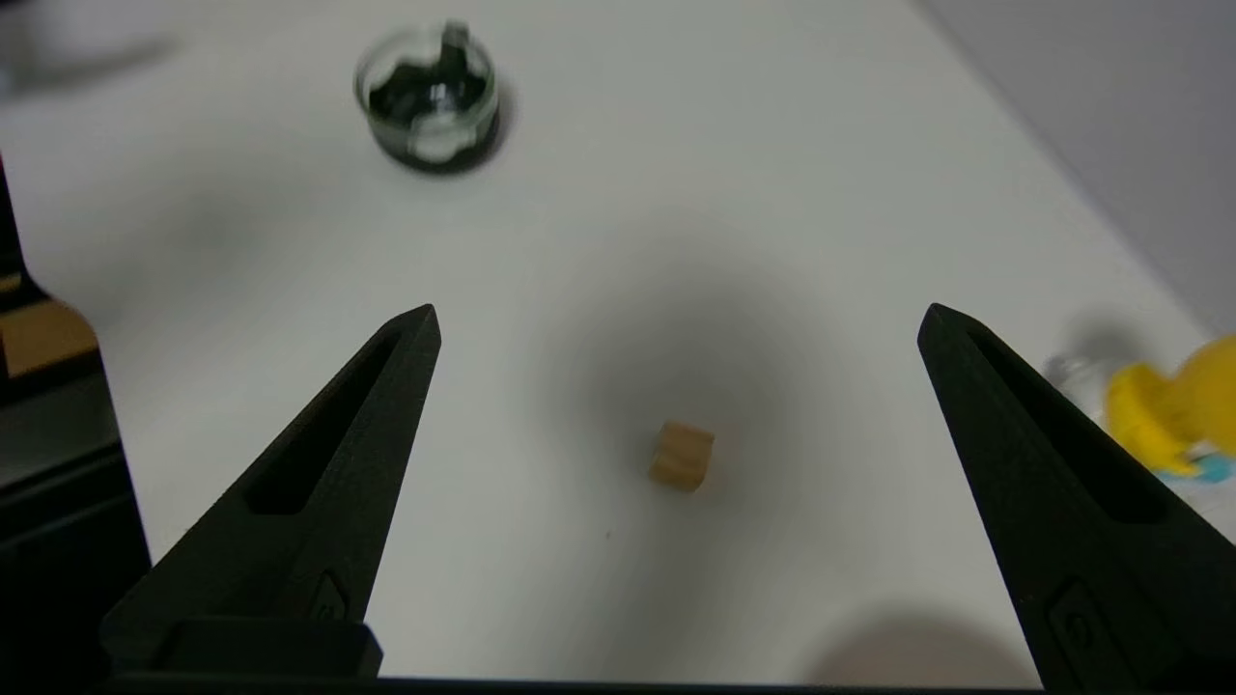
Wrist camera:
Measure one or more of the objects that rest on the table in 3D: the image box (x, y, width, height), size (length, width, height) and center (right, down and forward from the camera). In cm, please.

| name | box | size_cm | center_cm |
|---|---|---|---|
| small wooden cube | [649, 421, 66, 71] | [2.8, 2.5, 2.7] | [3.0, 5.6, 31.3] |
| clear glass bowl | [353, 22, 146, 151] | [8.1, 7.6, 4.9] | [-10.9, -14.2, 37.2] |

